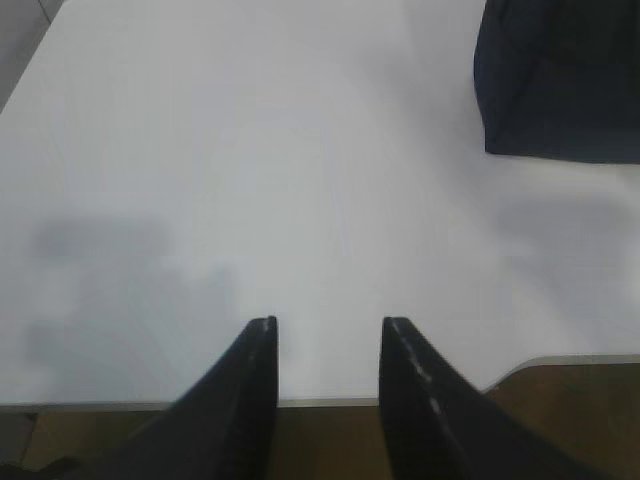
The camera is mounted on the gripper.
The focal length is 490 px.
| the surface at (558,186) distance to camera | 0.38 m |
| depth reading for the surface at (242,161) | 0.40 m |
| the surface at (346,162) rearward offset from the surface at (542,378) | 0.09 m |
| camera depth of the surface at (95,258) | 0.35 m |
